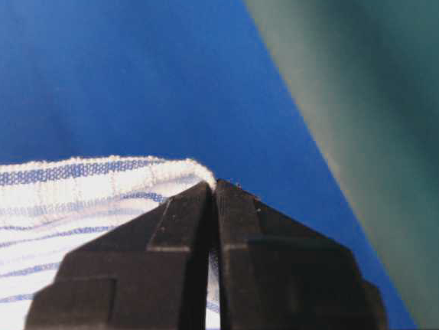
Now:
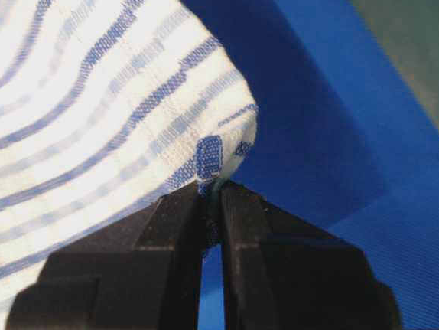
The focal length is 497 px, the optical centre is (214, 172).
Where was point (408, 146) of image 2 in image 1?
[325, 199]
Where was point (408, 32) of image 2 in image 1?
[332, 127]
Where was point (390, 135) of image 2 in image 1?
[314, 190]
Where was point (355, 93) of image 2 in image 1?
[294, 162]
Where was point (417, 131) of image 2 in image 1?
[332, 190]
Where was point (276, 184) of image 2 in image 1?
hidden
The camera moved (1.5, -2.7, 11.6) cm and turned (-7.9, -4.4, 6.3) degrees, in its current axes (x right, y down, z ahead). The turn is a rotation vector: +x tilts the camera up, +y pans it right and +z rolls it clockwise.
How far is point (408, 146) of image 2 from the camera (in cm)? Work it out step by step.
In image 1: (325, 199)
Lens distortion: small
Without the rotation = (325, 199) rotated by (7.9, 4.4, -6.3) degrees = (365, 115)
Disparity in x = 365 - 408 = -43 px
Pixels from centre = 365 - 214 = 151 px
Depth = (focal length · move right - pixels from centre · move ahead) / disparity = (497 · 1.5 - 151 · 11.6) / (-43) = (745.5 - 1751.6) / (-43) = -1006.1 / (-43) = 23.4 cm
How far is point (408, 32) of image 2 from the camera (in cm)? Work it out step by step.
In image 1: (332, 127)
Lens distortion: small
Without the rotation = (332, 127) rotated by (7.9, 4.4, -6.3) degrees = (367, 39)
Disparity in x = 367 - 408 = -41 px
Pixels from centre = 367 - 214 = 153 px
Depth = (focal length · move right - pixels from centre · move ahead) / disparity = (497 · 1.5 - 153 · 11.6) / (-41) = (745.5 - 1774.8) / (-41) = -1029.3 / (-41) = 25.1 cm
